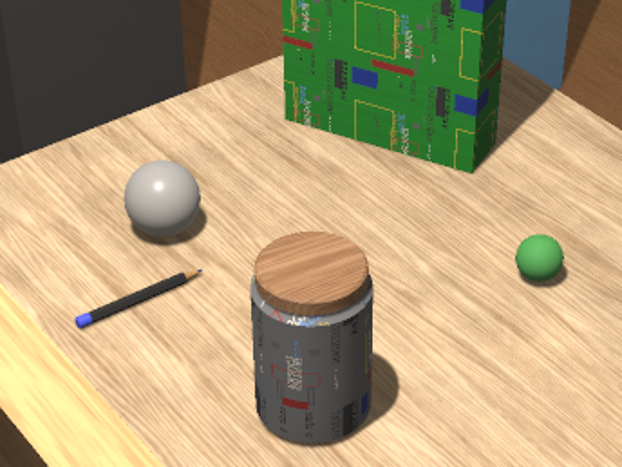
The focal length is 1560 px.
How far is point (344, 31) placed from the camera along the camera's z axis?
142.2cm

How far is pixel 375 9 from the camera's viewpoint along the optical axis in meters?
1.392

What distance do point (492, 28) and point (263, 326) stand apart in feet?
1.330

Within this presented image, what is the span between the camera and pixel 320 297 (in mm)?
1086

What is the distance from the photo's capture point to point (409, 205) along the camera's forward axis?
1.405 m

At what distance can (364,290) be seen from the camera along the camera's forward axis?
3.638 feet

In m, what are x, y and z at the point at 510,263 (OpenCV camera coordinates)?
(0.171, 0.026, 1.338)

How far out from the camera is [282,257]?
1121mm

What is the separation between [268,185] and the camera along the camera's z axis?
143.2cm

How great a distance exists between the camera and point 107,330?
50.20 inches

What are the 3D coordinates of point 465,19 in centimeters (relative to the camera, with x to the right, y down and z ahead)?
(13.3, -18.4, 135.1)

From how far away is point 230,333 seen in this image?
1.270m

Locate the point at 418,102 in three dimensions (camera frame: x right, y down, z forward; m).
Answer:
(0.098, -0.119, 1.426)
